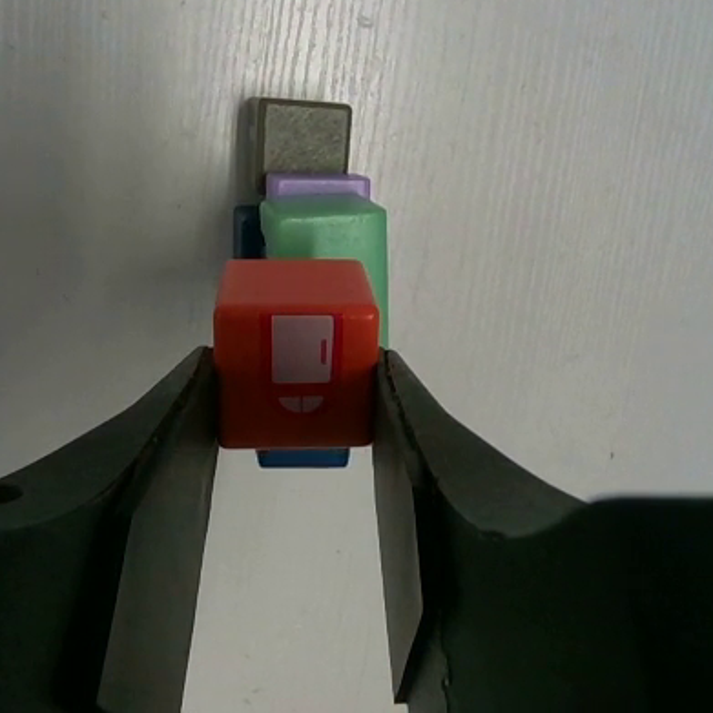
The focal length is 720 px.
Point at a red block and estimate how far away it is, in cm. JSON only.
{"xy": [298, 321], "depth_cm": 12.7}
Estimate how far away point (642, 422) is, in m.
0.309
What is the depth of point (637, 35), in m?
0.264
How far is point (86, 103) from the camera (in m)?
0.231
